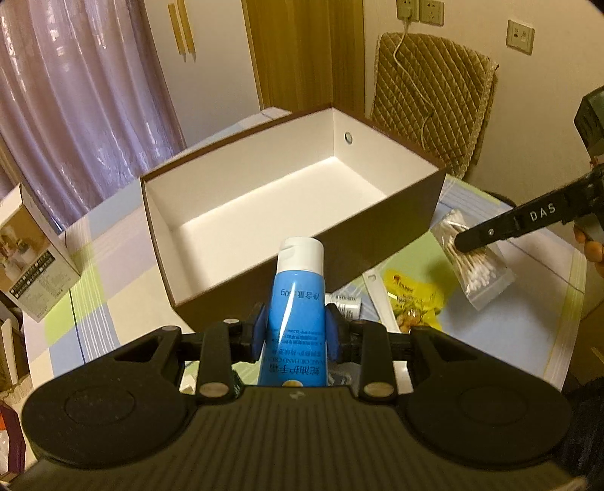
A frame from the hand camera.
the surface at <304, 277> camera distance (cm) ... 14.5
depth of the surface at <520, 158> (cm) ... 67.2
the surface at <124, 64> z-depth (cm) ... 94.5
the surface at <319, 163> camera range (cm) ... 52.0
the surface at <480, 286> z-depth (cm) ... 20.5
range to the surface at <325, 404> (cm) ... 5.6
